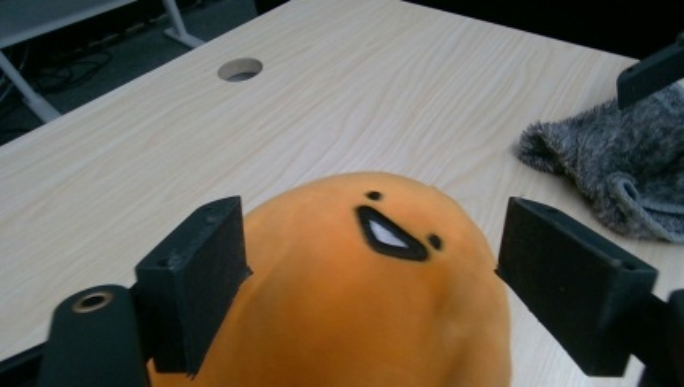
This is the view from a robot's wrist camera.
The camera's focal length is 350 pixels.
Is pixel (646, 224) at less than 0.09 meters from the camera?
Nope.

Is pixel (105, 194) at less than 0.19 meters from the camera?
Nope.

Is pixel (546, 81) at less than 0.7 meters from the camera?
Yep.

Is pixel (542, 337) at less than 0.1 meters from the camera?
Nope.

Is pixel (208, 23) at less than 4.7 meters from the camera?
Yep.

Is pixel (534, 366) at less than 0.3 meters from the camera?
Yep.

